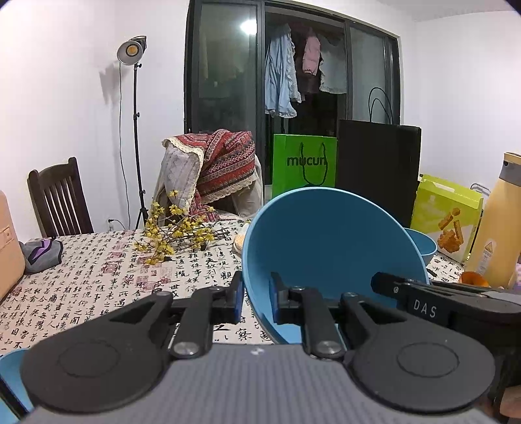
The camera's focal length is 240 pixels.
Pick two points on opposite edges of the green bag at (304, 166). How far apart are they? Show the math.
True size ≈ 19.1 cm
Edges: (273, 165), (335, 167)
Apparent size = √((335 - 273)² + (167 - 165)²) = 62 px
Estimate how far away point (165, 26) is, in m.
1.47
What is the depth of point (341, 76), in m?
2.68
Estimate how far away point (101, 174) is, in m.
1.45
